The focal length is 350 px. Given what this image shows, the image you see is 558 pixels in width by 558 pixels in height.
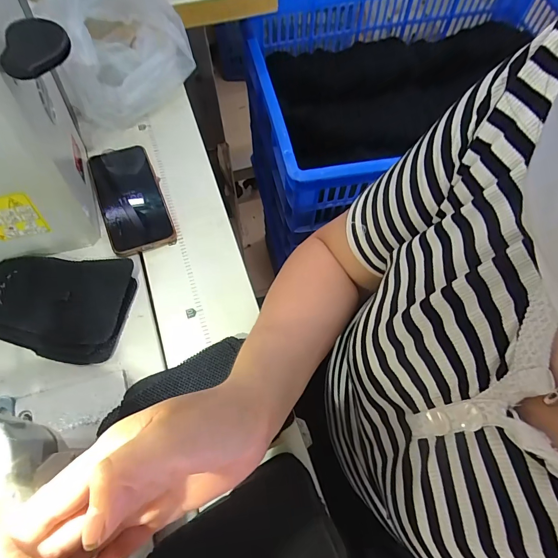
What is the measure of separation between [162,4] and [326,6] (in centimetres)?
41.4

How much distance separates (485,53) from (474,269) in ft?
2.934

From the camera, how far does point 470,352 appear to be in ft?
0.645

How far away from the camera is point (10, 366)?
34.5 centimetres

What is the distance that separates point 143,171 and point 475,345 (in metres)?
0.540

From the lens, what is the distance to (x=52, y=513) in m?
0.159

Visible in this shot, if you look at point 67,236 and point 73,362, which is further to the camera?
point 67,236

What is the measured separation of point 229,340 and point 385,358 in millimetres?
171

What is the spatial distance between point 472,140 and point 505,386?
135mm

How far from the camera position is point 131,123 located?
50.5 centimetres

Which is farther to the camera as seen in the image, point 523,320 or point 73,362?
point 73,362

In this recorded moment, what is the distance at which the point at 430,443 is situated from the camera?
0.694 ft

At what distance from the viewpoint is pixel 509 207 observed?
0.187 m

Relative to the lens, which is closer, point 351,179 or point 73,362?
point 73,362

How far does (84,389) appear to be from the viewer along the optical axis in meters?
0.340

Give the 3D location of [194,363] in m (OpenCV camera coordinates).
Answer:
(-0.083, 0.084, 0.337)

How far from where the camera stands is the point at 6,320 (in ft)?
1.136

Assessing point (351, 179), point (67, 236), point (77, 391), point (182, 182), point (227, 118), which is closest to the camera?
point (77, 391)

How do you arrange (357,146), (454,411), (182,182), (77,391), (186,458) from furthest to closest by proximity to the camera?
(357,146)
(182,182)
(77,391)
(454,411)
(186,458)

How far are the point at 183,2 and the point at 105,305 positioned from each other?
0.501m

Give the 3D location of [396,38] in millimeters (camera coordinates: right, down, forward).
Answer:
(272, -553, 867)

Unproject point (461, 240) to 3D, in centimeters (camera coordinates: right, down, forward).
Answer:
(10.4, -2.1, 20.5)

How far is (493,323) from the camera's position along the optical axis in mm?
188
